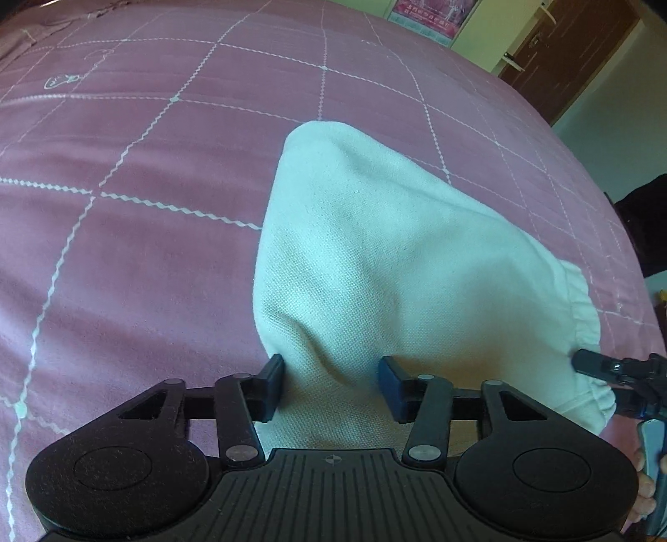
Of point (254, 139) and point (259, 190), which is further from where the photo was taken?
point (254, 139)

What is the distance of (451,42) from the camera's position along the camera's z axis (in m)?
1.298

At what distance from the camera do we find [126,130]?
204 millimetres

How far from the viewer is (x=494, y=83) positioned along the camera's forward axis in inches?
33.64

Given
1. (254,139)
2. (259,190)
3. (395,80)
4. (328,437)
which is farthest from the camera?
(395,80)

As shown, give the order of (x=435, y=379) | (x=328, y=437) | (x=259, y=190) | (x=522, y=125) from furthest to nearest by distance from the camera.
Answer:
(x=522, y=125)
(x=259, y=190)
(x=328, y=437)
(x=435, y=379)

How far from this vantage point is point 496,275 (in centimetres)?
20.4

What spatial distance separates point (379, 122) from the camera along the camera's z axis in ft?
1.070

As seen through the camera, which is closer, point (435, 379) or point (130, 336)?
point (435, 379)

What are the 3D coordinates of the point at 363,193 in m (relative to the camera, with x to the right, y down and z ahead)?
(0.020, -0.062, 0.197)

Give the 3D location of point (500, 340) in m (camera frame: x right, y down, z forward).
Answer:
(0.108, 0.034, 0.180)

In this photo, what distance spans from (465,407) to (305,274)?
102mm

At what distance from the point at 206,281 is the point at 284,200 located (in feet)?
0.226

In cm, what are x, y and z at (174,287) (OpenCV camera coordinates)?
(-8.9, -0.1, 15.9)

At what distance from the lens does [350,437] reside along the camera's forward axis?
136mm

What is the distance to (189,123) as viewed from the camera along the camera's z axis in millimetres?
231

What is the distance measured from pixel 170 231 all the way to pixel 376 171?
14.9 cm

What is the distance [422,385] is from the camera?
0.104m

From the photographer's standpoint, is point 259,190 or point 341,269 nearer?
point 341,269

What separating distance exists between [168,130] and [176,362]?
0.665 ft

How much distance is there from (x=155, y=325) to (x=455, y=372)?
0.166 m

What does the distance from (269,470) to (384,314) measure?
4.52 inches

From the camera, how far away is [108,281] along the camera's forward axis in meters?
0.144
